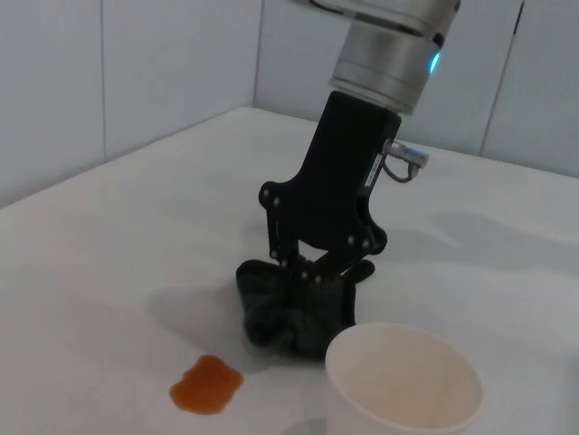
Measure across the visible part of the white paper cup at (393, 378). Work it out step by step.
Real size ≈ 7.0 cm
Opposite edges: (329, 378), (479, 378)
Size in the image = 479 − 329 = 150 px
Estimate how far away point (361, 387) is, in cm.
29.1
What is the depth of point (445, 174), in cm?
76.7
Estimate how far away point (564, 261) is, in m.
0.568
